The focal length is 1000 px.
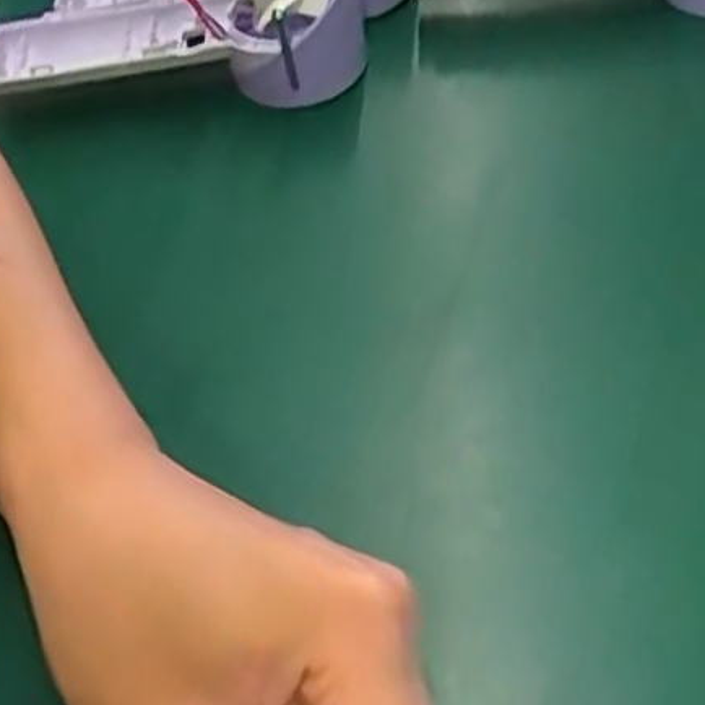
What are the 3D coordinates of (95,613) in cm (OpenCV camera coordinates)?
(-5.7, 5.8, 22.9)

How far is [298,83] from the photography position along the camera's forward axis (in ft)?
1.38

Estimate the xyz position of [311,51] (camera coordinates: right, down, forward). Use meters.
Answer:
(-0.017, -0.127, 0.417)

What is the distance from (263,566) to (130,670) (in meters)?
0.04

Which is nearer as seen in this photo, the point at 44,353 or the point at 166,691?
the point at 166,691

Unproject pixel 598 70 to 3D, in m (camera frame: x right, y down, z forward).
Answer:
(0.119, -0.137, 0.474)

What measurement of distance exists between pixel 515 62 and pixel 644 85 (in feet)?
0.21

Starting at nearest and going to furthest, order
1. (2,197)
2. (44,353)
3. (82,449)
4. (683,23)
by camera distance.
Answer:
(82,449) → (44,353) → (2,197) → (683,23)

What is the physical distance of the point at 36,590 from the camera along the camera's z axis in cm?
24.3

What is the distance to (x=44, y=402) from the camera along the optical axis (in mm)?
263

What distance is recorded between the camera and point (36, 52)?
0.45m

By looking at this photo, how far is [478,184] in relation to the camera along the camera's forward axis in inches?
22.36

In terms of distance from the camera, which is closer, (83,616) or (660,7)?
(83,616)

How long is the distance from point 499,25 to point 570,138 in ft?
0.28

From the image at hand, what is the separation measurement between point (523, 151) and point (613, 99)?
6.6cm

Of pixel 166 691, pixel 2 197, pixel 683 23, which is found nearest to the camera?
pixel 166 691

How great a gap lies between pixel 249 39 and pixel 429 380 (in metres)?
0.32

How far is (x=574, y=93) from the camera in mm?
495

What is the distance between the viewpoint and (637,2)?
1.438 feet

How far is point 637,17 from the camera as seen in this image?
0.44m

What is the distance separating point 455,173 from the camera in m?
0.56
